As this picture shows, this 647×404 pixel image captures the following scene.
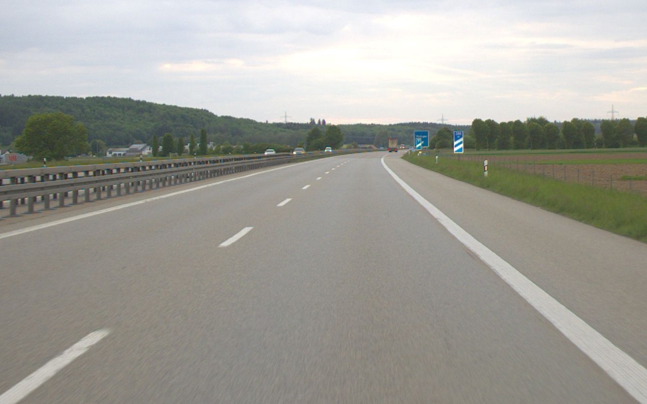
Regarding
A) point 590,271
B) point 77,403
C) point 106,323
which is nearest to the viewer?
point 77,403

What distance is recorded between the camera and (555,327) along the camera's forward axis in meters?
14.0

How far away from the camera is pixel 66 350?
1235cm

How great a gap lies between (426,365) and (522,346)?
1.38 meters

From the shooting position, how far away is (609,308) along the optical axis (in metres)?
15.7

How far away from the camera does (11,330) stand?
13.6m

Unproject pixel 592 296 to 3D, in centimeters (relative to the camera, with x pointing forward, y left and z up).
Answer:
(1703, -277, -97)

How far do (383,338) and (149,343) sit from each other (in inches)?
74.0

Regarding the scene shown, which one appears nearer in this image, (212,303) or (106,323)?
(106,323)

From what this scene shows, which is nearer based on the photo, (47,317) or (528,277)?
(47,317)

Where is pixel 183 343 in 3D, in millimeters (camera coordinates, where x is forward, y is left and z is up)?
(12813, 1078, -1083)

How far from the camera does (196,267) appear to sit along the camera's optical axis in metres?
20.7

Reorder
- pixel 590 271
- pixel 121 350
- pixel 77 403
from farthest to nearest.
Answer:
1. pixel 590 271
2. pixel 121 350
3. pixel 77 403

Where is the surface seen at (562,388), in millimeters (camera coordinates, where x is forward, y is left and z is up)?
(10636, -1535, -1191)

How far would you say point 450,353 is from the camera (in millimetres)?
12211

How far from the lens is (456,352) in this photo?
12.3m

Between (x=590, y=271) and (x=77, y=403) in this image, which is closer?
(x=77, y=403)

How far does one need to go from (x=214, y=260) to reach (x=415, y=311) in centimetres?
691

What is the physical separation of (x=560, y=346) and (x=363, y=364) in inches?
71.6

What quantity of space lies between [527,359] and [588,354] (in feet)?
1.65

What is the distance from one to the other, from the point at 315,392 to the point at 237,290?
7157 mm

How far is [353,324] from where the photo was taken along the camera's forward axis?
1427cm

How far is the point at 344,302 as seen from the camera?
16239 millimetres
